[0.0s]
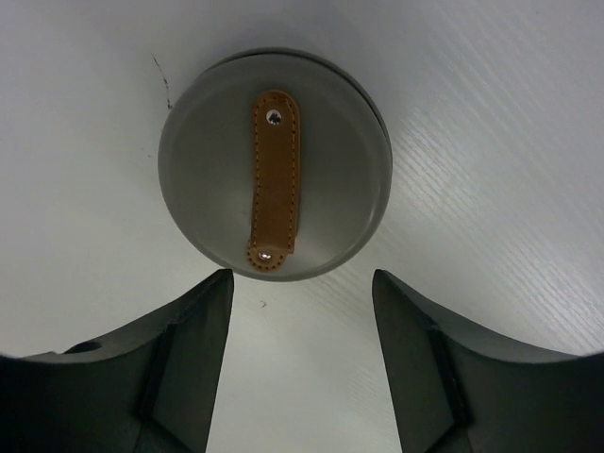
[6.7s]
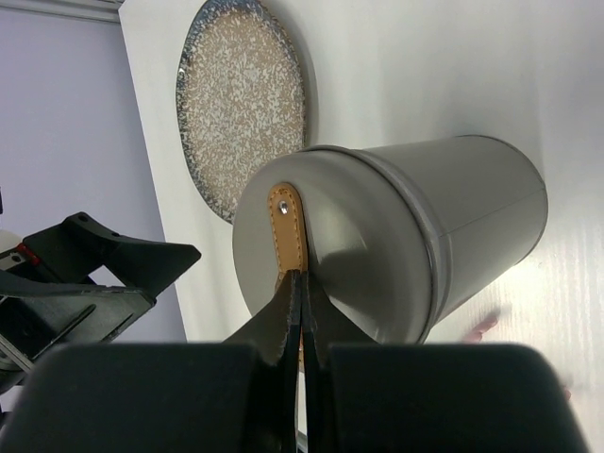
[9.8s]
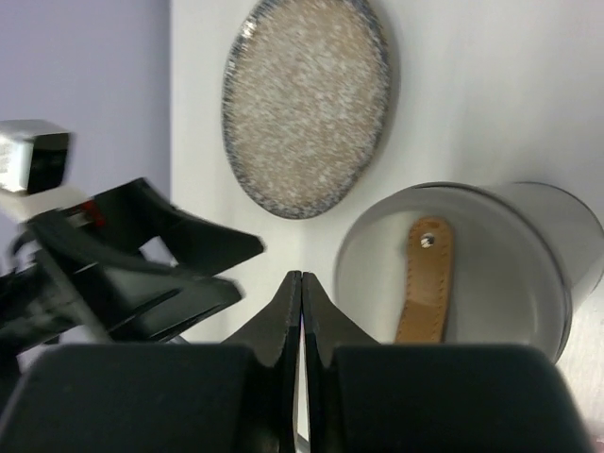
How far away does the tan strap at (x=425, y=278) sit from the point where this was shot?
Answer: 0.166 meters
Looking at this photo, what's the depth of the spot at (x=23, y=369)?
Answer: 0.282 meters
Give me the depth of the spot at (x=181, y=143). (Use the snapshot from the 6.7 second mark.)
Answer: 0.549 meters
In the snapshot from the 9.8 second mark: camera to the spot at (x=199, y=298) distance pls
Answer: 0.223 meters
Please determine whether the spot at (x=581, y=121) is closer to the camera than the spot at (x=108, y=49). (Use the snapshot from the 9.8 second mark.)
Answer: yes
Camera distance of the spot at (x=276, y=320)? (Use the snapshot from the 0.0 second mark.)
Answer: 0.228 meters
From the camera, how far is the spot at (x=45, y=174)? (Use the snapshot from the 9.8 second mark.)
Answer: 0.245 meters
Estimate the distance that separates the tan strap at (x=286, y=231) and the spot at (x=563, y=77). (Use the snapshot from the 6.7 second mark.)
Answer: 0.199 meters
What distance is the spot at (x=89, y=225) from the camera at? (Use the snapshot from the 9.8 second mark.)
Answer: 0.258 meters
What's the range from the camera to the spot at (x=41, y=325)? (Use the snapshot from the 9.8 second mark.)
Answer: 0.259 meters
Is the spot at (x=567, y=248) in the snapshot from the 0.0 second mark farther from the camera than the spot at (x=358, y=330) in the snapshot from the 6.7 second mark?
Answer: yes
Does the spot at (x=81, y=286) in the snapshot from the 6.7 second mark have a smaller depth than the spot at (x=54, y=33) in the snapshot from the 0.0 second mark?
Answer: no
